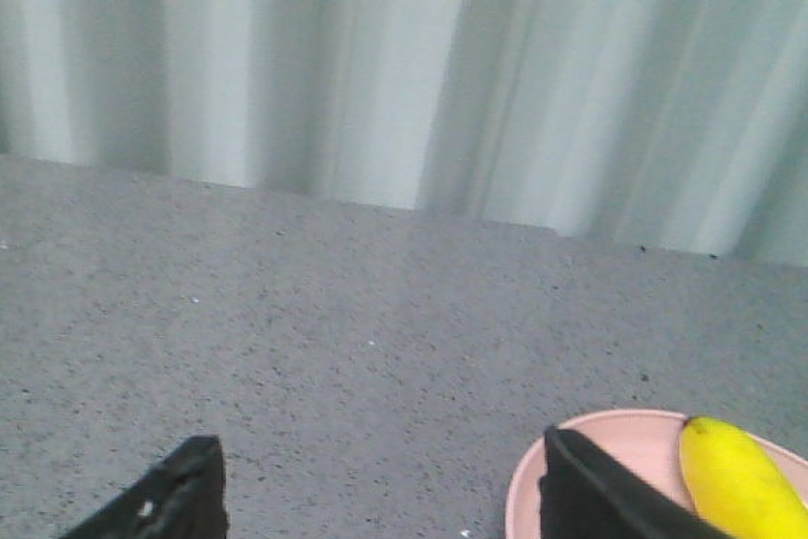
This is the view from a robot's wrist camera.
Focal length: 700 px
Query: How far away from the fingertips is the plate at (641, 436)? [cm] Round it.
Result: The distance separating the plate at (641, 436) from the fingertips is 31 centimetres.
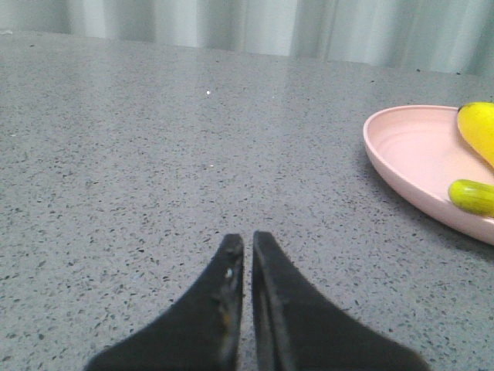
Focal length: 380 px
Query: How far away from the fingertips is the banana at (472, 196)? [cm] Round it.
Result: The distance separating the banana at (472, 196) from the fingertips is 15 centimetres.
